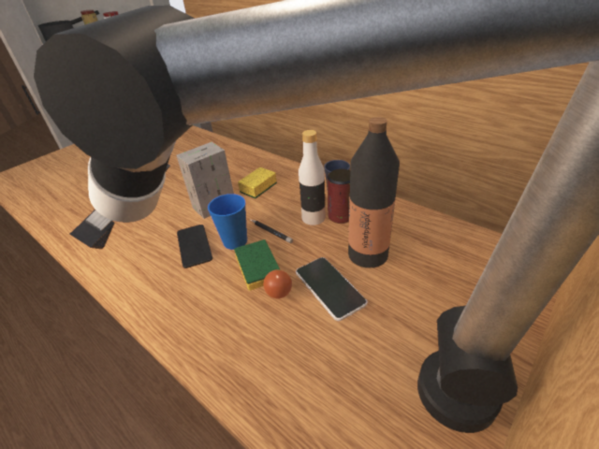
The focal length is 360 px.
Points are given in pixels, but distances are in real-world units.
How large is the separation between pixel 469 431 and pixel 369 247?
34.7 cm

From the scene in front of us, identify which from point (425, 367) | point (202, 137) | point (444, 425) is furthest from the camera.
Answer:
point (202, 137)

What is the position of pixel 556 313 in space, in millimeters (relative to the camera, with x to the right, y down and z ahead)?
(418, 145, 585)

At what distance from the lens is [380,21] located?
209 millimetres

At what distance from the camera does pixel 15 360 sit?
152.0cm

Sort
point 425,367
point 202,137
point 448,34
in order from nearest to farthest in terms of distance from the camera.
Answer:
point 448,34
point 425,367
point 202,137

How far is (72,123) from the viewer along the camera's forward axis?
0.791 feet

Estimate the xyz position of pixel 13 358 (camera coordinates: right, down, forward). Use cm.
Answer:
(-121.4, 57.0, 152.8)

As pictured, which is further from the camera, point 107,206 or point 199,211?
point 199,211

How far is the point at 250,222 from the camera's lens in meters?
0.920

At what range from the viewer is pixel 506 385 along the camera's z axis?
16.96 inches

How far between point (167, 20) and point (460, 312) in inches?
18.64

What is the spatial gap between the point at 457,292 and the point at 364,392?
28.2 cm

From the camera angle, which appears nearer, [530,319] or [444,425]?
[530,319]

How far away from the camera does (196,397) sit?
0.588 metres

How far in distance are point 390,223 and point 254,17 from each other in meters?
0.548

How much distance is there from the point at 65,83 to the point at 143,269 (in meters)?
0.651

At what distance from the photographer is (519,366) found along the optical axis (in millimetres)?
580

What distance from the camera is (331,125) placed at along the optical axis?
4.405 ft

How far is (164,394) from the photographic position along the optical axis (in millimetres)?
1363

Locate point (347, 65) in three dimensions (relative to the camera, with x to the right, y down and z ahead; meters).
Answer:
(0.029, -0.097, 0.219)

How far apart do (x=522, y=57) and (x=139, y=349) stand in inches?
65.39

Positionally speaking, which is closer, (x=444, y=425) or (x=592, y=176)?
(x=592, y=176)
